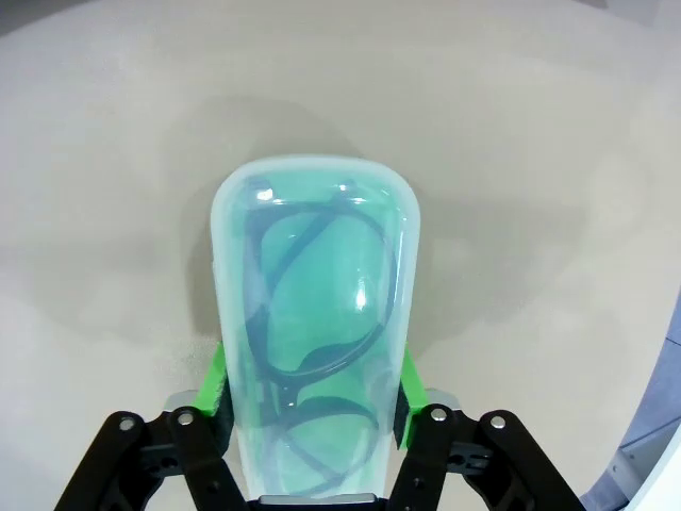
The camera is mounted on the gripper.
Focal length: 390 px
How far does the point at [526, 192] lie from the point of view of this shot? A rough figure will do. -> approximately 14 cm
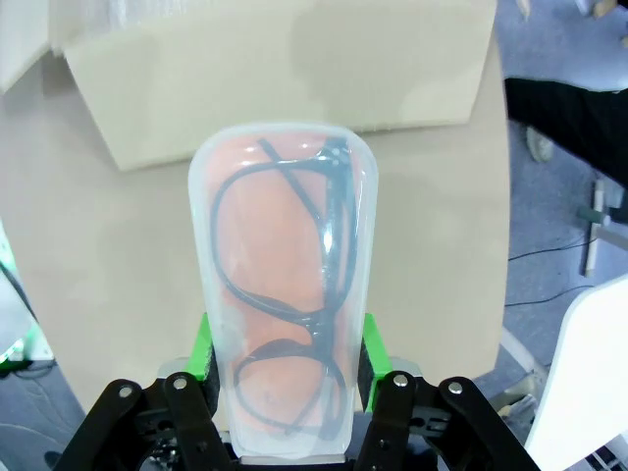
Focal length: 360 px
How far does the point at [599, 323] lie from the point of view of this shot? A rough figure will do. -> approximately 48 cm
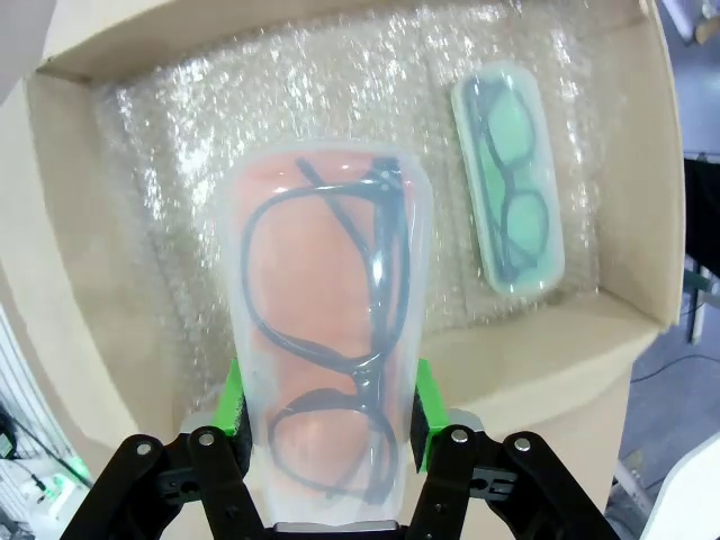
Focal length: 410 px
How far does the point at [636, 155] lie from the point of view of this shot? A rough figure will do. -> approximately 23 cm
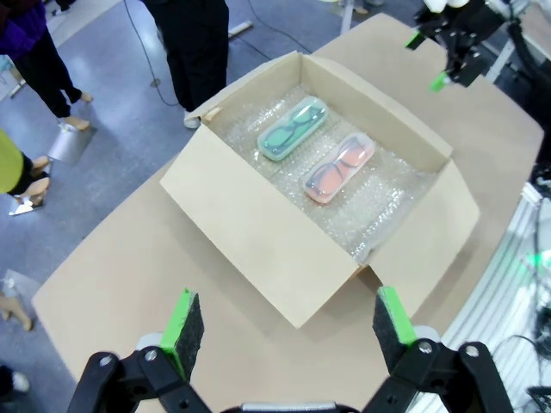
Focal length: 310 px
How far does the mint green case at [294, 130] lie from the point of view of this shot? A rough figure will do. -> approximately 58 cm
